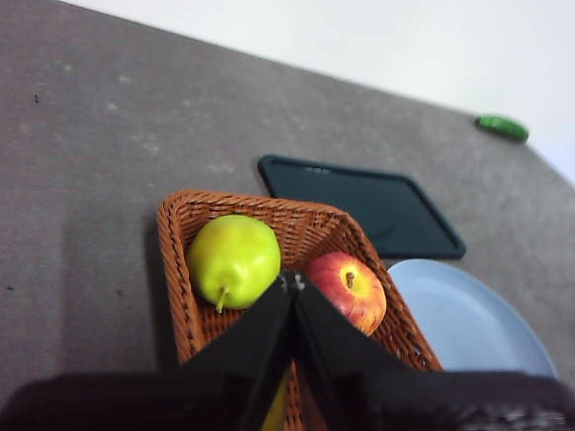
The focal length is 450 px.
(1) how should u move the fingers to reach the lemon at x=276, y=411 (side, height, depth)
(in cm) Just the number. Use signs: + is right and up and forward.
Solution: [-0.3, -0.8, -3.8]
(2) If the hand keeps moving straight where it points, how far until the fingertips are level with the basket at x=181, y=255 (cm)? Just the number.
Solution: 16.4
(3) What's the lateral misalignment of the basket at x=181, y=255 relative to the jaws (cm)? Just the number. Use signs: + is right.
Solution: -7.7
